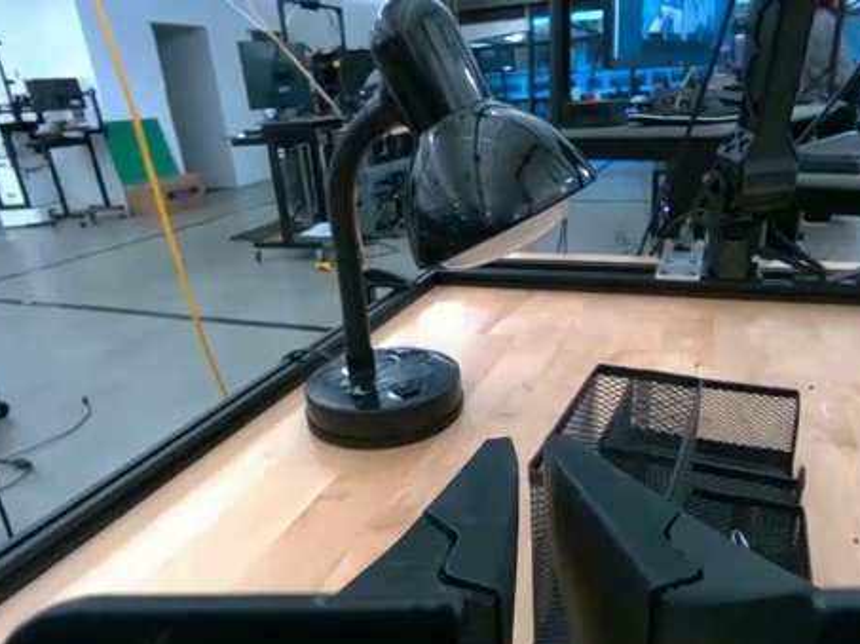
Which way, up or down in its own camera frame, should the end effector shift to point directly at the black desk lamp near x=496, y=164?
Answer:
up
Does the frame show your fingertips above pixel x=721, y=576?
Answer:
yes
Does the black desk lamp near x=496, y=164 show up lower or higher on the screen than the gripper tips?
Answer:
higher
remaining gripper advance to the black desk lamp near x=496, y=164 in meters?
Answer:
around 0.263 meters
